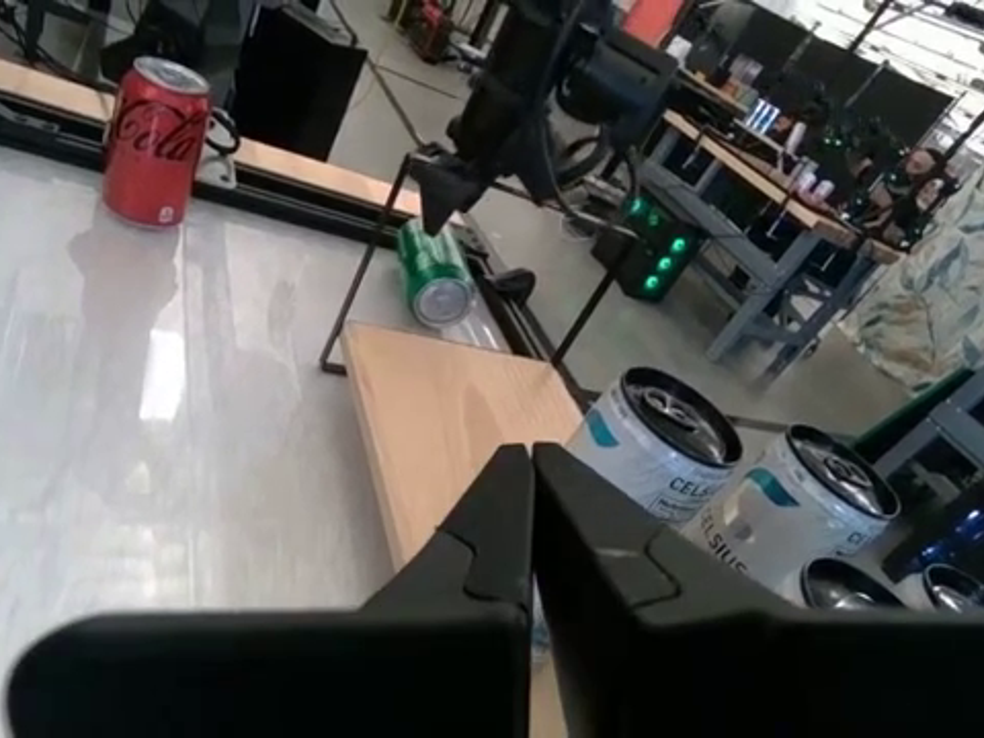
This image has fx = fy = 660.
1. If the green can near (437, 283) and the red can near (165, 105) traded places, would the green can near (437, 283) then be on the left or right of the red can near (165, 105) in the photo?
left
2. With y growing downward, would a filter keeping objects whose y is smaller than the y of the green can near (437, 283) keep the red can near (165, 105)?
yes
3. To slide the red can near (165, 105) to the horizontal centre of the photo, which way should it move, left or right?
right
